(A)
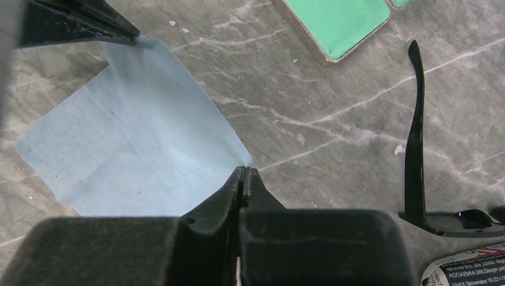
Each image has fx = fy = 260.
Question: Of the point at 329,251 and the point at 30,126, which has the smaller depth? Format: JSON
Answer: {"result": "point at 329,251"}

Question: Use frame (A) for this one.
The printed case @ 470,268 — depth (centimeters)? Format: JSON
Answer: {"result_cm": 19.9}

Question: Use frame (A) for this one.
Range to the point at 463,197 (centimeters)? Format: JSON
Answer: {"result_cm": 22.7}

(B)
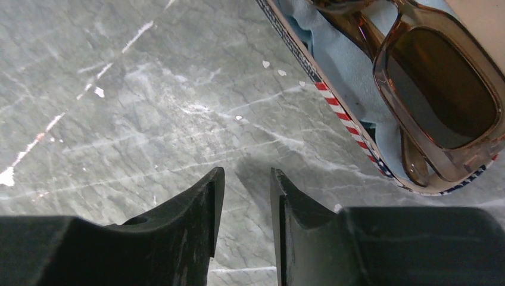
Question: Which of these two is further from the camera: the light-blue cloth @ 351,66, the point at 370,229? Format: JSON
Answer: {"result": "light-blue cloth @ 351,66"}

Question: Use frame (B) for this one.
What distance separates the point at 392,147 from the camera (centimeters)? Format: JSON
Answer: {"result_cm": 10.8}

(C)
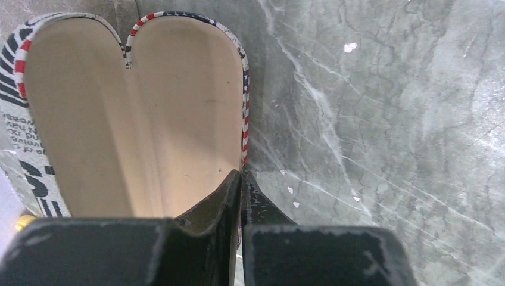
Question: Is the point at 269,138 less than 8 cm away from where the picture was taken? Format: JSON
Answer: {"result": false}

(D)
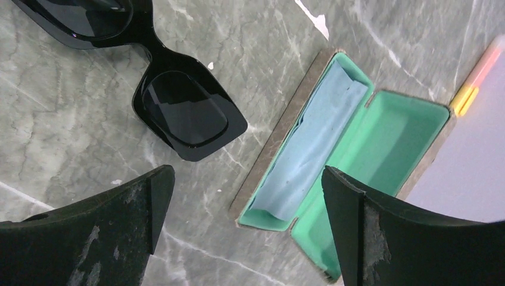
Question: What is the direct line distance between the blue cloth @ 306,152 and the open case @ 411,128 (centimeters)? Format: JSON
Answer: {"result_cm": 8.2}

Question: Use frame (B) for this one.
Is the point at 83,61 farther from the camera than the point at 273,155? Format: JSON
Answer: {"result": true}

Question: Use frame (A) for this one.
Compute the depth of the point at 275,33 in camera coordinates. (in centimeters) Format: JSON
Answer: {"result_cm": 20.4}

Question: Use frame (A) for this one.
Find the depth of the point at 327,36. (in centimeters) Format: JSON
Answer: {"result_cm": 20.0}

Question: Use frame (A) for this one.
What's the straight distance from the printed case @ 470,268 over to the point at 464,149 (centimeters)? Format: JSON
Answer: {"result_cm": 9.7}

